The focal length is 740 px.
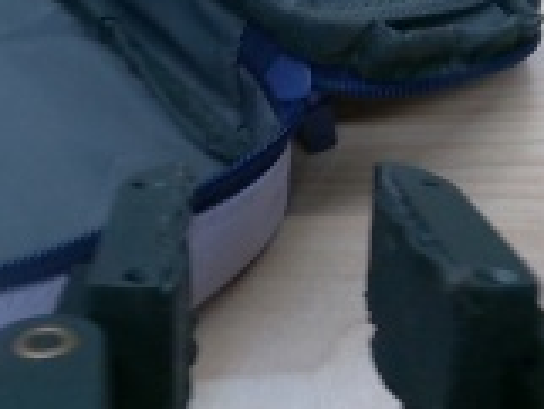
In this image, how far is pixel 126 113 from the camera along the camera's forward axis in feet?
0.70

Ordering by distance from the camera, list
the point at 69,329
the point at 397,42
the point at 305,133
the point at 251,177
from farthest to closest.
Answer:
the point at 305,133
the point at 397,42
the point at 251,177
the point at 69,329

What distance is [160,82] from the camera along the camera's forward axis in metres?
0.22

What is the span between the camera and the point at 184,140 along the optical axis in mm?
207

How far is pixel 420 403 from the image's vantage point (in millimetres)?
84

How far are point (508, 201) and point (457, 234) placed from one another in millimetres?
119

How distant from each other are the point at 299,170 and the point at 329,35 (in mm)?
42

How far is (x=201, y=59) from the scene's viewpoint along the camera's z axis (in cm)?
20.6

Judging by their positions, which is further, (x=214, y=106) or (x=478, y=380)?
(x=214, y=106)

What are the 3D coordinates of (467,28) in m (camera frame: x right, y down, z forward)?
(0.050, -0.045, 0.189)

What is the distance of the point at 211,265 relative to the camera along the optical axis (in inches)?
6.67

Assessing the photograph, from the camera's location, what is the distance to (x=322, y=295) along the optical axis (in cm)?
18.2

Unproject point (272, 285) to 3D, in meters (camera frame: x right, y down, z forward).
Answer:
(0.000, 0.020, 0.185)

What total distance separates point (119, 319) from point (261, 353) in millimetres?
105

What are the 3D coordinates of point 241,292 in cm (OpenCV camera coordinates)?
(-0.8, 2.2, 18.4)

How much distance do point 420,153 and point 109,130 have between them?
0.09 m

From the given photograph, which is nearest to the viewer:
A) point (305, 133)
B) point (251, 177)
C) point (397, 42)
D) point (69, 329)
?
point (69, 329)

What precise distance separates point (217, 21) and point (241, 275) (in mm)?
68

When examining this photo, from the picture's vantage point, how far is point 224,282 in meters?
0.18

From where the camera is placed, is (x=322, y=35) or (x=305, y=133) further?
(x=305, y=133)

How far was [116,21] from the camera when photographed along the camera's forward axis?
0.752 ft

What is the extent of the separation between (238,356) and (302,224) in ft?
0.13

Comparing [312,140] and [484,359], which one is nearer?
[484,359]
